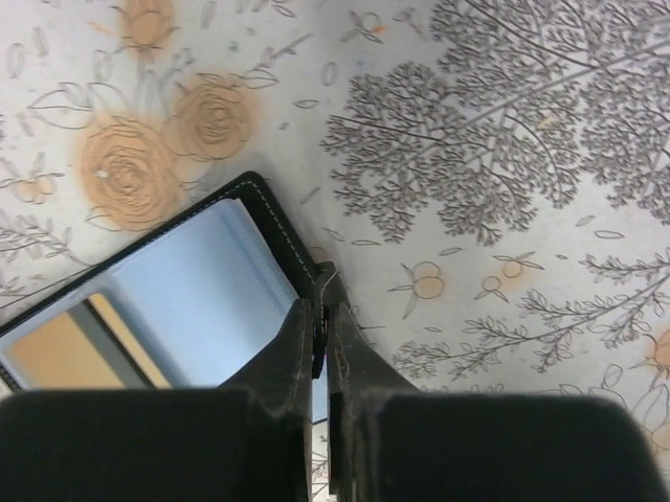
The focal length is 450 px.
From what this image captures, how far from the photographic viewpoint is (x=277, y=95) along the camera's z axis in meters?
0.155

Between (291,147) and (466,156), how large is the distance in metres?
0.060

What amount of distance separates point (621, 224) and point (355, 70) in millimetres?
103

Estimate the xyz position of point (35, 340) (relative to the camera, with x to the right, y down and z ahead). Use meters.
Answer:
(-0.136, 0.041, 0.200)

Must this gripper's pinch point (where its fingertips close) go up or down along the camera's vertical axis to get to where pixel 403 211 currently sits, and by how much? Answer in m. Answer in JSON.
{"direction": "up", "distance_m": 0.034}

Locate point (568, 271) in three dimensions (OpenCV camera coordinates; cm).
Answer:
(8.3, 0.7, 16.1)

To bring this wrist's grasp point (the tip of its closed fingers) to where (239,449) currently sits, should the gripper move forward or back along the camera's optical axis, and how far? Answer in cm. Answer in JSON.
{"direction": "back", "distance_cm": 11.6}

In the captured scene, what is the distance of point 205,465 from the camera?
3.0 cm

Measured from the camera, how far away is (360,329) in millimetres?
180

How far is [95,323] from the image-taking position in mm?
193

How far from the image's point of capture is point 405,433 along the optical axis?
3.2cm

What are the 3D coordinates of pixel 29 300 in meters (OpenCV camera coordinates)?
(-0.137, 0.022, 0.197)

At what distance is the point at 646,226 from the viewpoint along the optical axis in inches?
6.03

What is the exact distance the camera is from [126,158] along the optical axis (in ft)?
0.557

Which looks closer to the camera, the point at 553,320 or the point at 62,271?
the point at 553,320

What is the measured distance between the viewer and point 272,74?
0.503 ft

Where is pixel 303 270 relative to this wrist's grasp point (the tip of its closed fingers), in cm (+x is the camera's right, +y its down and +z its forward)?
(-0.8, -1.3, 2.3)

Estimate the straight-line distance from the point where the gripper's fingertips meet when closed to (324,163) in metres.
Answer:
0.052

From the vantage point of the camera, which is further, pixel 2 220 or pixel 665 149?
pixel 2 220

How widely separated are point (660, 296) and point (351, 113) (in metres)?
0.126

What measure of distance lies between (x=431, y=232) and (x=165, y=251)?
0.104 m

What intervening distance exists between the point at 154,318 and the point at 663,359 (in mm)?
198

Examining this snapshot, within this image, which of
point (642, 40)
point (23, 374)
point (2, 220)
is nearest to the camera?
point (642, 40)

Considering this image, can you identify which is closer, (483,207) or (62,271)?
(483,207)

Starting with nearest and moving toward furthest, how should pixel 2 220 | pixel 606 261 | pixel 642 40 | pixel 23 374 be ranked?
pixel 642 40 < pixel 606 261 < pixel 2 220 < pixel 23 374

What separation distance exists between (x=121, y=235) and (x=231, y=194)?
0.170 ft

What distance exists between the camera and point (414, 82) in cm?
14.8
